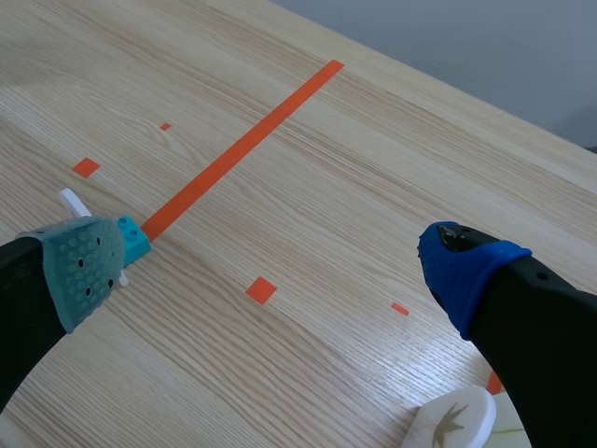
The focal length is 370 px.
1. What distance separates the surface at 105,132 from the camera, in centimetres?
38.5 centimetres
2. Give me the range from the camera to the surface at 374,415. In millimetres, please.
270 millimetres
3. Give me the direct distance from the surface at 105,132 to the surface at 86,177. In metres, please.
0.062 metres
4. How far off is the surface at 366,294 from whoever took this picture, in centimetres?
32.0 centimetres
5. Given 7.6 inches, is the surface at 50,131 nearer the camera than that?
No
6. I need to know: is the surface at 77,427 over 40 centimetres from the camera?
No
